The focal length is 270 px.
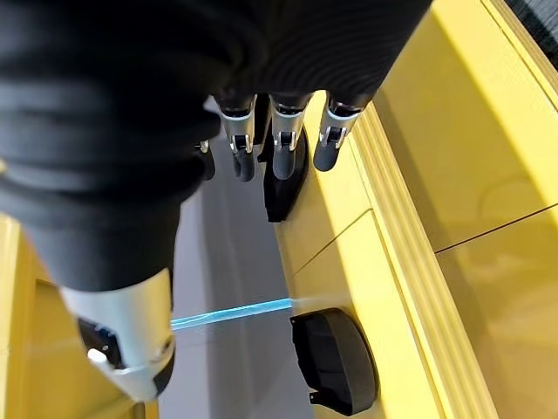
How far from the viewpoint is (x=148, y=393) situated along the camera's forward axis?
0.276 feet

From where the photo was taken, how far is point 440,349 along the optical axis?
23.7 centimetres

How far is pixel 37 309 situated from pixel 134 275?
0.23 meters

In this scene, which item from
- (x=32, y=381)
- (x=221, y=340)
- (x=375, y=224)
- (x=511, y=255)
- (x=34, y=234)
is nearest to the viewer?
(x=34, y=234)

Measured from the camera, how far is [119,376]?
75 millimetres

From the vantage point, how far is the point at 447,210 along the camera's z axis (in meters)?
0.52

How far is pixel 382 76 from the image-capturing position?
86 millimetres

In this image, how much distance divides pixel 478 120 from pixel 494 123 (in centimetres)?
2.7

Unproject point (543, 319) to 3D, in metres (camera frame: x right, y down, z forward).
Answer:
(0.405, 0.140, 0.397)

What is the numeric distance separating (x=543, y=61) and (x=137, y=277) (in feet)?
1.81

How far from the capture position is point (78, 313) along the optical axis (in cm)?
6.5

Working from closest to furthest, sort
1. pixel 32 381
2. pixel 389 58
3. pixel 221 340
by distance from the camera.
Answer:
1. pixel 389 58
2. pixel 32 381
3. pixel 221 340

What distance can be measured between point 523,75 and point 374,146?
0.29 m

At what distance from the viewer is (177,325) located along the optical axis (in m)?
0.85

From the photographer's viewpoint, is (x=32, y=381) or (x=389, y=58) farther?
(x=32, y=381)

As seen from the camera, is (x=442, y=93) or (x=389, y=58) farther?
(x=442, y=93)

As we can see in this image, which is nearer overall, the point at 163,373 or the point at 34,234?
the point at 34,234

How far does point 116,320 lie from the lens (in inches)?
2.57

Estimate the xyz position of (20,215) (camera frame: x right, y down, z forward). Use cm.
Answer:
(-4.6, -0.2, 5.2)

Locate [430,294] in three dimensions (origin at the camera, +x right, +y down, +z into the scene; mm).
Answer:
(150, 65, 252)

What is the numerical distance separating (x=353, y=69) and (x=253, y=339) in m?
0.89

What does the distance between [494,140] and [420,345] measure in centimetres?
37.6

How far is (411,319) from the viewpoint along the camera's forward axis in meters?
0.25
